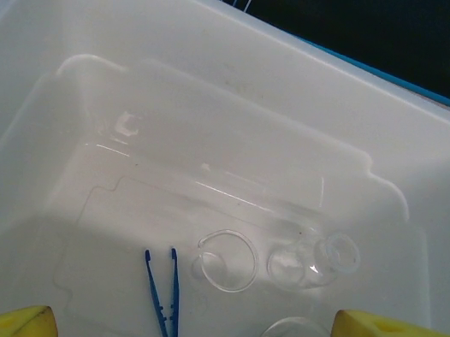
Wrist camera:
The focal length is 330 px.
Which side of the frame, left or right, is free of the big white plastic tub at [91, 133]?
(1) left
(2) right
(2) right
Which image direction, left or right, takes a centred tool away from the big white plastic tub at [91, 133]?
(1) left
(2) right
(2) right
